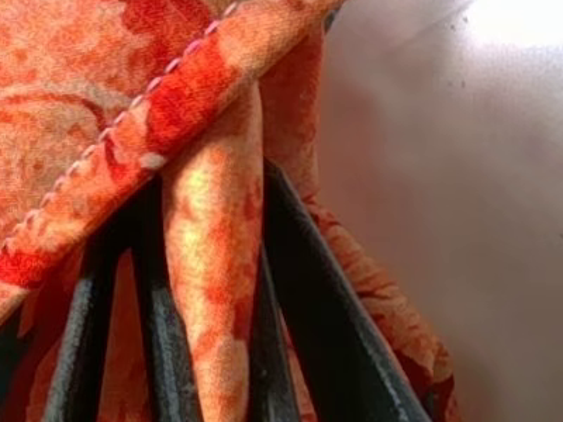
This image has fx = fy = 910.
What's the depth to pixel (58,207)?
Around 8.9 centimetres.
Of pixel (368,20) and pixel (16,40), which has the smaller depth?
Going with pixel (16,40).
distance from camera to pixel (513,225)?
Depth: 21.2 centimetres.
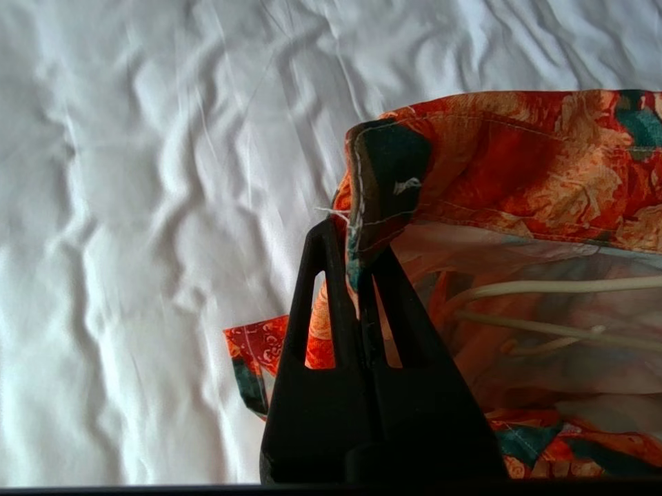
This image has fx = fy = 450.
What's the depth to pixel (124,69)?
Around 34.6 centimetres.
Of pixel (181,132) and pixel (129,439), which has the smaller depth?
Going with pixel (129,439).
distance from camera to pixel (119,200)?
Depth: 31.6 centimetres.
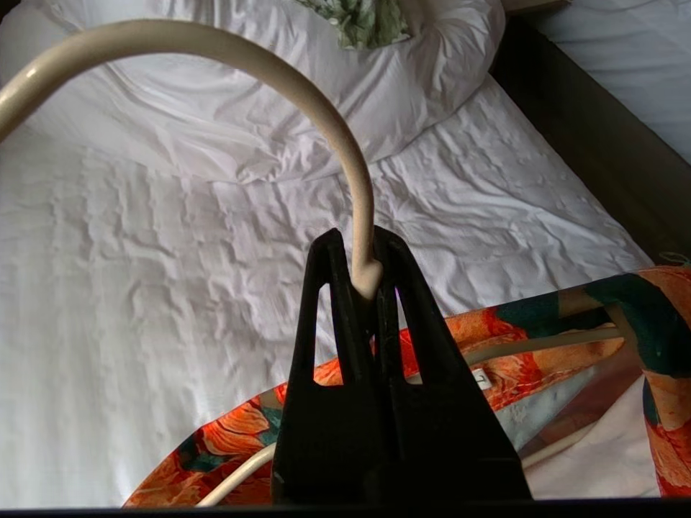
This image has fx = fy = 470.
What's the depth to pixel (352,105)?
Around 90.8 centimetres.
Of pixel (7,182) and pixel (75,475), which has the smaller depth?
Going with pixel (75,475).
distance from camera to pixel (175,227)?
Depth: 90.3 centimetres.
